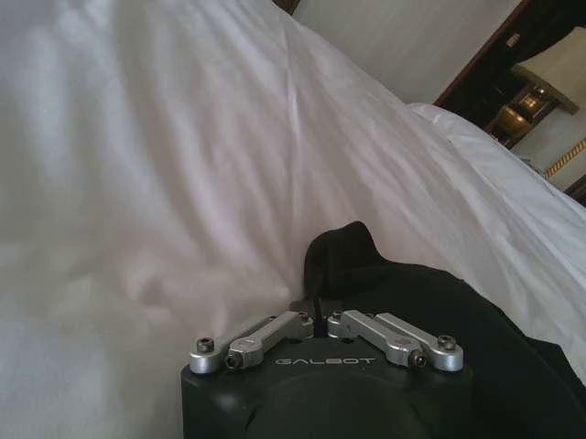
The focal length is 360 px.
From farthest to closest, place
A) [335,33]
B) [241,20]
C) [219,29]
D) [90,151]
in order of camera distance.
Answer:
1. [335,33]
2. [241,20]
3. [219,29]
4. [90,151]

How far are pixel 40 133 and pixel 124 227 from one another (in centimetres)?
6.7

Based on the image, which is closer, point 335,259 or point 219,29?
point 335,259

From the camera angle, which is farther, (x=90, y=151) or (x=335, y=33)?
(x=335, y=33)

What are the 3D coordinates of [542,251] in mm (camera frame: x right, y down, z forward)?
(472, 50, 683)

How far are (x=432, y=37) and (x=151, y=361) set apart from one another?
3.59 meters

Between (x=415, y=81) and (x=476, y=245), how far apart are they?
3.24 meters

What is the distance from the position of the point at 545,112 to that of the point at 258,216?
8.809 ft

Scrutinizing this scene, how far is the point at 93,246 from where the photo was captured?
146 millimetres

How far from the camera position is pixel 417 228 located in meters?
0.38

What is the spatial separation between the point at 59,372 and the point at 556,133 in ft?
8.80

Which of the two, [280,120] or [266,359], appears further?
[280,120]

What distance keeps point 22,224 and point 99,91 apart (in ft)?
0.41

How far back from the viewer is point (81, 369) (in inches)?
4.39

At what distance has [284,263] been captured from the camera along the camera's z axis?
0.696ft

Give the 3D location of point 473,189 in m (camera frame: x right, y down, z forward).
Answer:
(0.337, -0.066, 0.678)

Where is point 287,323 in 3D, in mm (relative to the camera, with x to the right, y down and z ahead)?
(-3, 41, 151)

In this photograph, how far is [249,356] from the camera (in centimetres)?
12.2

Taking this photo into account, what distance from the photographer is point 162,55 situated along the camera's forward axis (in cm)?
33.0

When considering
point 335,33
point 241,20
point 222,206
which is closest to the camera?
point 222,206

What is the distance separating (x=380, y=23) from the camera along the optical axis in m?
2.97

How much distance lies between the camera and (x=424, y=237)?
0.38 metres

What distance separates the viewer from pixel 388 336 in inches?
5.42
